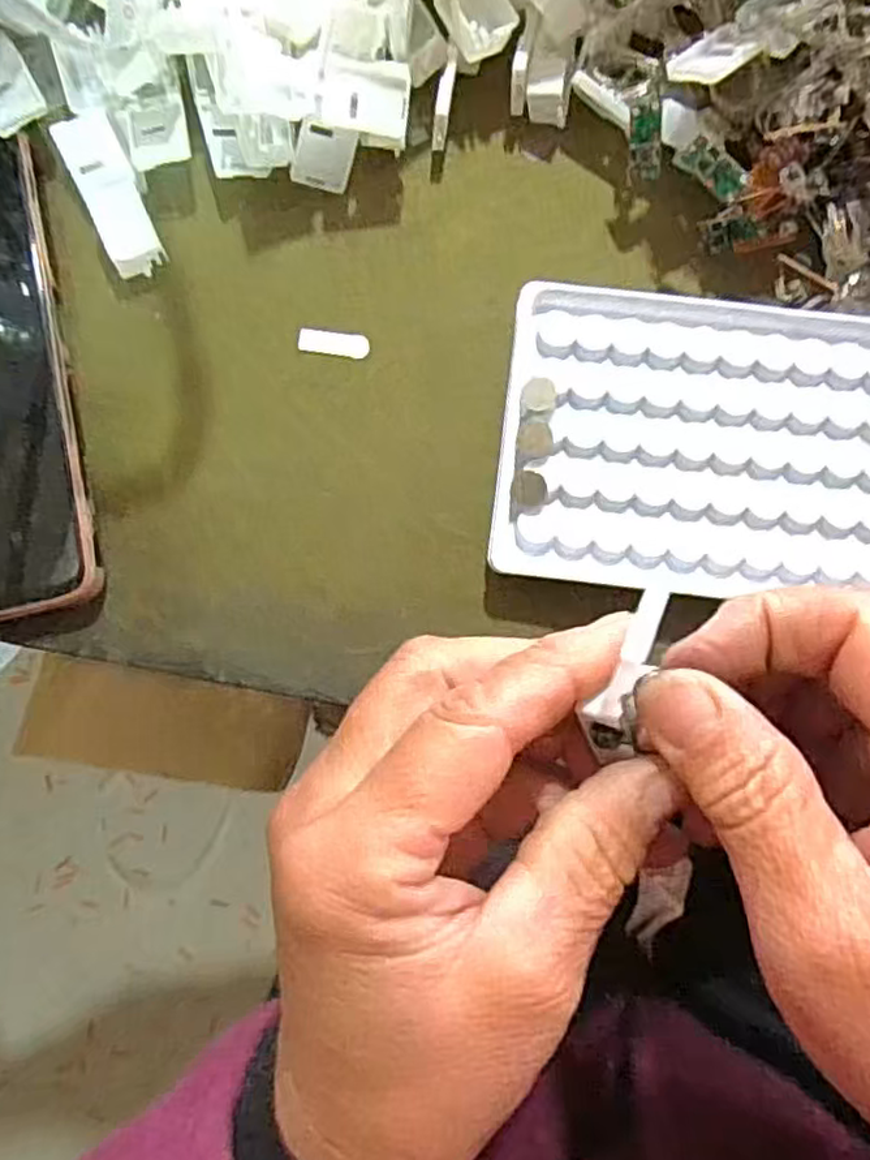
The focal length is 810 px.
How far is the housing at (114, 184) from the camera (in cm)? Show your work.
Edge pixels: (75, 117), (150, 276)
Real size ≈ 5.9 cm
Size in the image = √((150 − 75)² + (276 − 117)²) = 176 px
Distance from the camera = focal length × real size / size in the image = 810 × 5.9 / 176 = 27.2 cm
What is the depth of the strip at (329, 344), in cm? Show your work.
Edge pixels: (297, 338), (370, 349)
Real size ≈ 2.5 cm
Size in the image = √((370 − 297)² + (349 − 338)²) = 74 px
Distance from the camera = focal length × real size / size in the image = 810 × 2.5 / 74 = 27.4 cm
